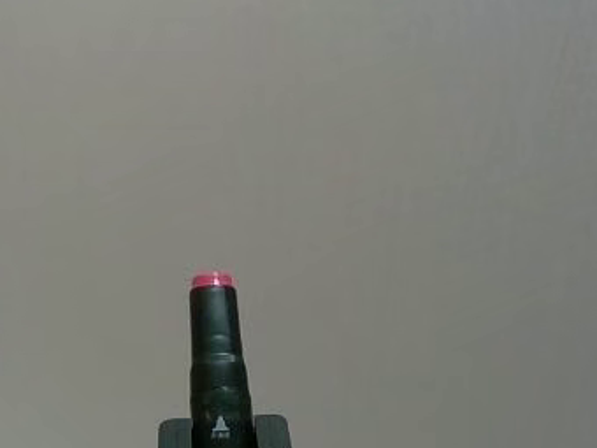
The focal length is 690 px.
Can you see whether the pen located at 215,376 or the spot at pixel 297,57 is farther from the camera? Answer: The spot at pixel 297,57.
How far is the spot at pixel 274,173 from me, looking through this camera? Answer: 36.3 cm.
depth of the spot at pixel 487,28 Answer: 32.4 cm.
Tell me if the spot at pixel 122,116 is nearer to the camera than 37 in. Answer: Yes.
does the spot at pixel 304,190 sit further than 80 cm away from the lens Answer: No.
